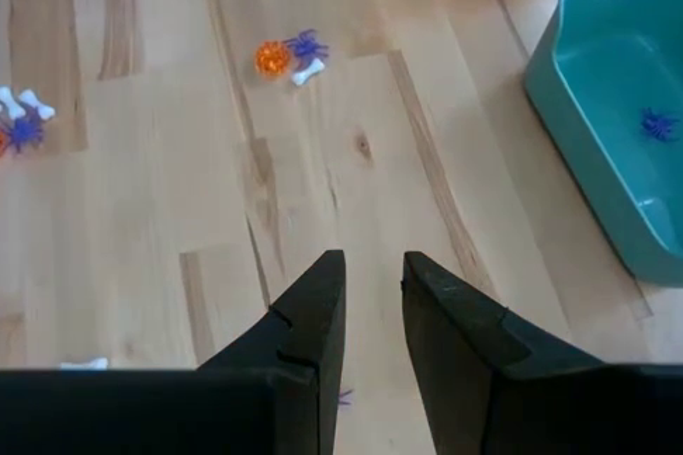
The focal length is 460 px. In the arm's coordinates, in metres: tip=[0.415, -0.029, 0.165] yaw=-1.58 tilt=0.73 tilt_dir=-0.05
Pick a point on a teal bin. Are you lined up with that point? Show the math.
Teal bin: pixel (659, 87)
Spot straight below the gripper: (346, 335)
Error right in the image: about 0.231 m
Error up in the image: about 0.175 m
Image right, in the arm's axes = (cos(yaw), sin(yaw)) = (cos(-1.58), sin(-1.58)) = (-0.009, -1.000)
Image up, in the arm's axes = (-sin(yaw), cos(yaw)) = (1.000, -0.009)
Move = error right * image right + error up * image up = 0.231 * (-0.009, -1.000) + 0.175 * (1.000, -0.009) = (0.173, -0.233) m
Goal = tip + move = (0.415, -0.029) + (0.173, -0.233) = (0.588, -0.262) m
Distance to move = sqrt(0.173^2 + (-0.233)^2) = 0.290 m
Lined up (within 0.02 m)? 0.290 >= 0.02, so no
